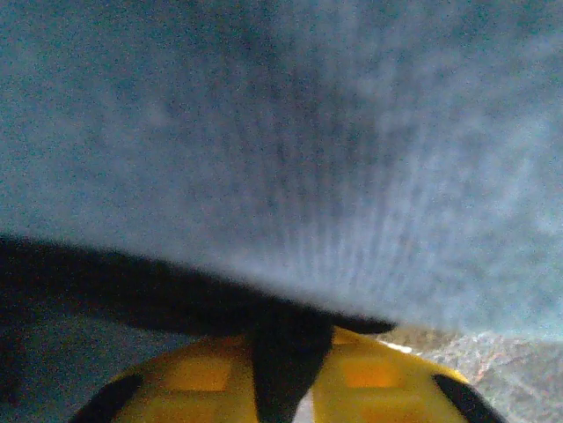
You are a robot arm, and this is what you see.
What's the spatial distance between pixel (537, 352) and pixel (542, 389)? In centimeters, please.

I'd say 1.1 cm.

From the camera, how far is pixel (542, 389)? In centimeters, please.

7.9 cm or so.

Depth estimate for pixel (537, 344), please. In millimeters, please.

About 75 mm.

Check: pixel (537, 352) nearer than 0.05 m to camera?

No

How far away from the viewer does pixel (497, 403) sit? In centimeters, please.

Its depth is about 8.5 cm.

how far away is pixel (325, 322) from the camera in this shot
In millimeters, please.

79 mm from the camera.

